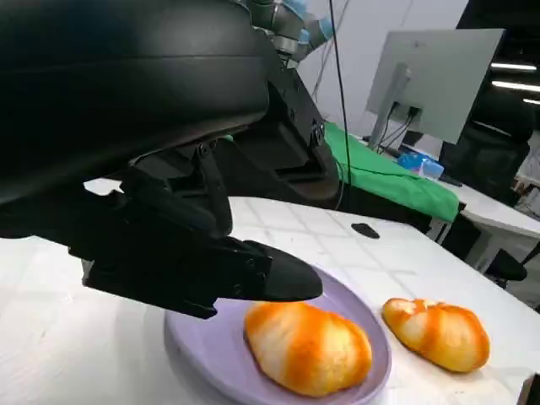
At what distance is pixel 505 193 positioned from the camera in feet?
5.444

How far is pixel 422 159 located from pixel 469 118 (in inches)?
7.29

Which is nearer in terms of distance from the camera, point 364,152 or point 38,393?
point 38,393

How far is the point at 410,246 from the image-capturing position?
2.099 ft

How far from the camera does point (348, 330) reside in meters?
0.258

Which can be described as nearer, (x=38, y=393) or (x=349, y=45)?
(x=38, y=393)

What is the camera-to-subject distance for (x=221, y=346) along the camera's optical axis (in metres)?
0.259

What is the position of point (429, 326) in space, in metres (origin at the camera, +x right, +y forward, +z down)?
(0.155, 0.330, 0.123)

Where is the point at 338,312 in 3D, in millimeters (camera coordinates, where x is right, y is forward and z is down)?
(67, 343, 113)

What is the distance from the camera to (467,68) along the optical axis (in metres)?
1.006

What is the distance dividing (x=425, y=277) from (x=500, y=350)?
15.1cm

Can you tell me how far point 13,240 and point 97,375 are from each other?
6.89 inches

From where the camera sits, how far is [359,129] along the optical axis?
199.1 cm

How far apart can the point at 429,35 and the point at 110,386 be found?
1.340 metres

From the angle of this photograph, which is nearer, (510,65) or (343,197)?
(343,197)

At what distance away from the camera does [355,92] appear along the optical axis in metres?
1.894

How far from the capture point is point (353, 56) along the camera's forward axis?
1815 millimetres

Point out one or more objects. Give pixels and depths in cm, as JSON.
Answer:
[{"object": "plate", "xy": [207, 346], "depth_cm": 25.4}, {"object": "monitor", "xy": [431, 81], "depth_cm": 112.9}, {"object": "roll", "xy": [308, 348], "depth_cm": 23.5}]
